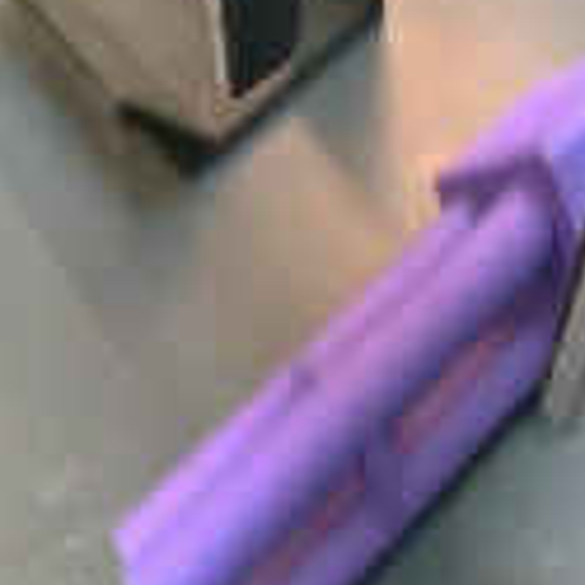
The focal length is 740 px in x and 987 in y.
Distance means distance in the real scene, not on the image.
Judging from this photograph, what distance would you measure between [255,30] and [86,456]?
10.4cm

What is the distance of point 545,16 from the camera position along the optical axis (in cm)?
26.3

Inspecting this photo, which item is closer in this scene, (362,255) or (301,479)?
(301,479)

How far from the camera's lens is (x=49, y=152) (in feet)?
0.86

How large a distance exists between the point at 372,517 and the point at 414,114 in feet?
0.39

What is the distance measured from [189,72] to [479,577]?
162mm

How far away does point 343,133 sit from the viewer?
248 millimetres

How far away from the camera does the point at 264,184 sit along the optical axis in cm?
24.2

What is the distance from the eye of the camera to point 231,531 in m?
0.14

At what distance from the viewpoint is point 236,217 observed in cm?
23.7

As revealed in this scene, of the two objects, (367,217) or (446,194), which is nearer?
(446,194)

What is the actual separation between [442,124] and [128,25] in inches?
4.67

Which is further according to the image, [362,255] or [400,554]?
[362,255]

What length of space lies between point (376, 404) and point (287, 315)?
6.8 cm

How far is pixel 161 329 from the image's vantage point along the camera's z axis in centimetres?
22.0

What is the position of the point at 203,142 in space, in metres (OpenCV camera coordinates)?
(-0.028, -0.036, 0.242)

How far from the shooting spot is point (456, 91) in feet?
0.82

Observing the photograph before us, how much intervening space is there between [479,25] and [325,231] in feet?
0.29

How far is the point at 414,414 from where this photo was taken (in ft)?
0.57

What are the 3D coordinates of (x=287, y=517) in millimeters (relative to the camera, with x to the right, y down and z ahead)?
(-1, 34, 147)

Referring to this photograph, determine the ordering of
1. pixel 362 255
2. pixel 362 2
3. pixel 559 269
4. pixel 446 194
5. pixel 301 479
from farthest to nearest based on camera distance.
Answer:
pixel 362 2 > pixel 362 255 > pixel 446 194 > pixel 559 269 > pixel 301 479

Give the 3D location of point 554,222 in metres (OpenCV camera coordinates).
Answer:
(0.060, -0.012, 0.164)

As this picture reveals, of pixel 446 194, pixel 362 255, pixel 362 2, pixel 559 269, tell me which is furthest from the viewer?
pixel 362 2
